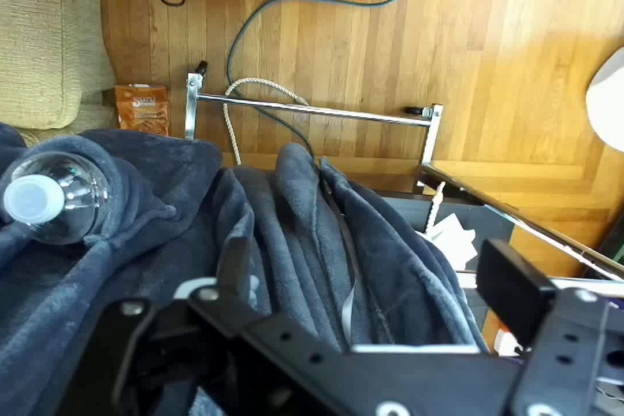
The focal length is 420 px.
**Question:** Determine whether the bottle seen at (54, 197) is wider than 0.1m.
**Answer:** nope

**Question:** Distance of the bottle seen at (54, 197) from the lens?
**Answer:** about 0.252m

